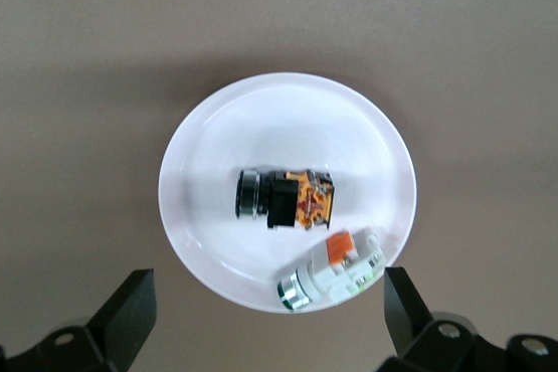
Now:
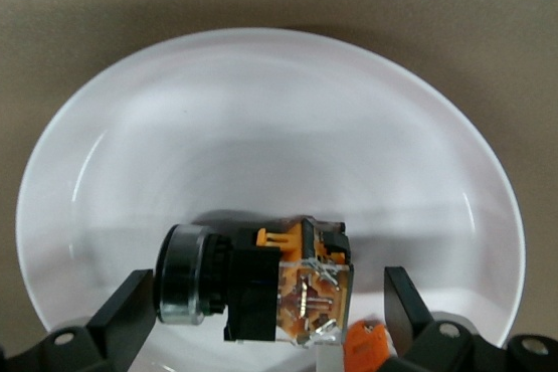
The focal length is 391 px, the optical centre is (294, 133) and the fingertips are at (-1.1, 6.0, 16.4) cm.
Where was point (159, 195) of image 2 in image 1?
[231, 156]
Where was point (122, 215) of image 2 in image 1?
[211, 167]
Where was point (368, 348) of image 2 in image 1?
[340, 243]
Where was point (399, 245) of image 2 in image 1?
[357, 185]
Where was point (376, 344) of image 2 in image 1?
[344, 241]
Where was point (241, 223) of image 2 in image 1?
[276, 170]
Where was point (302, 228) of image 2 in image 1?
[308, 173]
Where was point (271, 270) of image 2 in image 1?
[294, 188]
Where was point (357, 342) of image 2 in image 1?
[334, 241]
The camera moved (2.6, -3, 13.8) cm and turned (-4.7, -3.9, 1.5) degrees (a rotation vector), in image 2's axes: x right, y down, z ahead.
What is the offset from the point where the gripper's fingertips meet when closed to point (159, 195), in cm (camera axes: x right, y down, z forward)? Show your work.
Match in image 1: (231, 156)
Lens distortion: small
Without the rotation = (231, 156) rotated by (4.7, 3.9, -1.5) degrees = (258, 125)
Shift in x = 258 − 159 = 99 px
Pixels from centre = 258 − 294 = -36 px
Depth = (focal length × move right − pixels from centre × move ahead) ÷ shift = (391 × 2.6 − (-36) × 13.8) ÷ 99 = (1016.6 − (-496.8)) ÷ 99 = 1513.4 ÷ 99 = 15.3 cm
Right of the camera = (x − centre x) × depth ÷ focal length = (159 − 294) × 15.3 ÷ 391 = -5.3 cm
Down from the camera = (y − centre y) × depth ÷ focal length = (195 − 133) × 15.3 ÷ 391 = 2.4 cm
From the fingertips = (right, down, depth) − fingertips = (-5.3, 2.4, 15.3) − (-1.1, 6.0, 16.4) = (-4.2, -3.6, -1.1) cm
If I closed now, would that point be between the fingertips? no
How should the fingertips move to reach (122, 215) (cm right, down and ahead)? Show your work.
Match in image 1: (211, 167)
Lens distortion: small
Without the rotation = (211, 167) rotated by (4.7, 3.9, -1.5) degrees = (239, 136)
Shift in x = 239 − 122 = 117 px
Pixels from centre = 239 − 294 = -55 px
Depth = (focal length × move right − pixels from centre × move ahead) ÷ shift = (391 × 2.6 − (-55) × 13.8) ÷ 117 = (1016.6 − (-759)) ÷ 117 = 1775.6 ÷ 117 = 15.2 cm
Right of the camera = (x − centre x) × depth ÷ focal length = (122 − 294) × 15.2 ÷ 391 = -6.7 cm
Down from the camera = (y − centre y) × depth ÷ focal length = (215 − 133) × 15.2 ÷ 391 = 3.2 cm
From the fingertips = (right, down, depth) − fingertips = (-6.7, 3.2, 15.2) − (-1.1, 6.0, 16.4) = (-5.6, -2.8, -1.2) cm
If I closed now, would that point be between the fingertips? no
